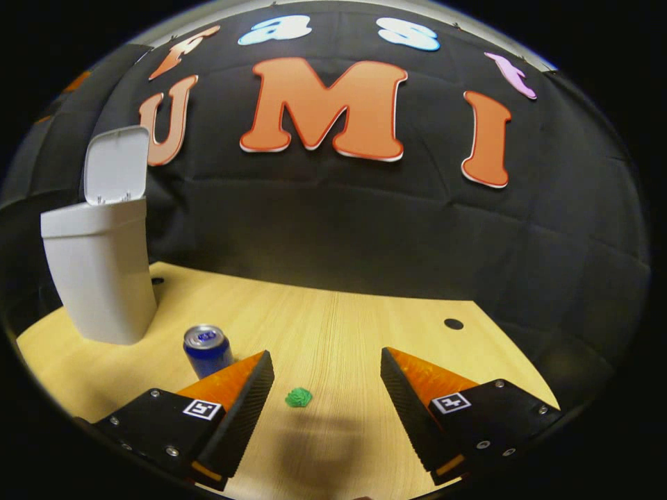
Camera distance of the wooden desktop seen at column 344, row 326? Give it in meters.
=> From where the picture was taken, the wooden desktop seen at column 344, row 326 is about 0.431 m away.
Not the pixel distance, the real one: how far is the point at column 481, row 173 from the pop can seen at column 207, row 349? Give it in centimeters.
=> distance from the point at column 481, row 173 to the pop can seen at column 207, row 349 is roughly 63.4 cm
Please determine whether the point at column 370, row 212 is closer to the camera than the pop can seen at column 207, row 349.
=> no
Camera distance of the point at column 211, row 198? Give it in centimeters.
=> The point at column 211, row 198 is at a depth of 48.3 cm.
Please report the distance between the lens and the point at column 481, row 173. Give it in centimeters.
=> Measured from the camera, the point at column 481, row 173 is 41.7 cm away.
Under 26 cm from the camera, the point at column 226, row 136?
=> no
